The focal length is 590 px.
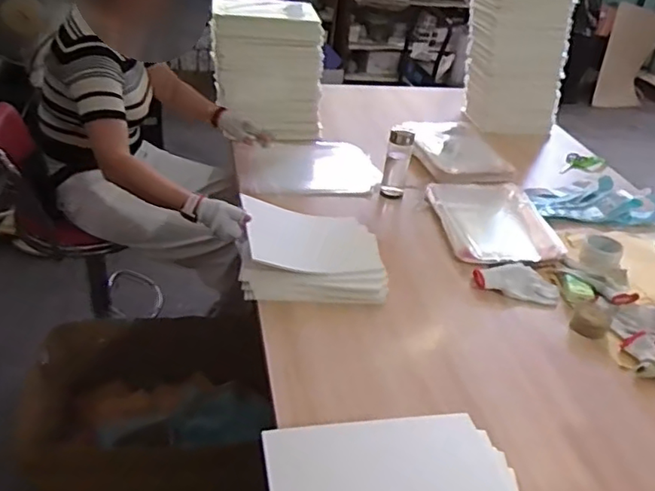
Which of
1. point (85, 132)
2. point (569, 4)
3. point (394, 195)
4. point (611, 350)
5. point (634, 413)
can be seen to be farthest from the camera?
point (569, 4)

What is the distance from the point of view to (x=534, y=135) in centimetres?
194.9

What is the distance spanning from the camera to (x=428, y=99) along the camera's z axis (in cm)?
242.2

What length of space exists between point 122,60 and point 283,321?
2.278ft

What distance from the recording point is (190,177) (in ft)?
5.48

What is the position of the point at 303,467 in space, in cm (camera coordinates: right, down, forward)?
(-3.0, 27.9, 73.6)

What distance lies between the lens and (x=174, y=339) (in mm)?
1640

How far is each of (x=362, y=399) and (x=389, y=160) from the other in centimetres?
70.6

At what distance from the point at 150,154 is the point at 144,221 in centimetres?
21.6

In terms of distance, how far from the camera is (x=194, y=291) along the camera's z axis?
6.075ft

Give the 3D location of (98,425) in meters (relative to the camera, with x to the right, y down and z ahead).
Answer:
(-0.585, 0.460, 1.494)

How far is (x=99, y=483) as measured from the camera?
4.890ft

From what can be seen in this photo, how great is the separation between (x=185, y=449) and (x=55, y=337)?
455mm

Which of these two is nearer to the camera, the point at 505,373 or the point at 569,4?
the point at 505,373

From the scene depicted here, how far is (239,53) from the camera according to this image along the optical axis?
1.63 metres

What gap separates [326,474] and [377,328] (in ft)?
1.45

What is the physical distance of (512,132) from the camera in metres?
1.94

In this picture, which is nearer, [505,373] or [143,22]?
[505,373]

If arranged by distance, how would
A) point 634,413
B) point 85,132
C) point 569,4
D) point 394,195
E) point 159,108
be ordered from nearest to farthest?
point 634,413
point 85,132
point 394,195
point 569,4
point 159,108

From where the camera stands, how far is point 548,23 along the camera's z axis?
180.0cm

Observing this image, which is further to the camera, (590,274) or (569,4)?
(569,4)

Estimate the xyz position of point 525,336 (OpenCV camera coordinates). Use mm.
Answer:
(393, 182, 1165)

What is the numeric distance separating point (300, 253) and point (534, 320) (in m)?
0.50
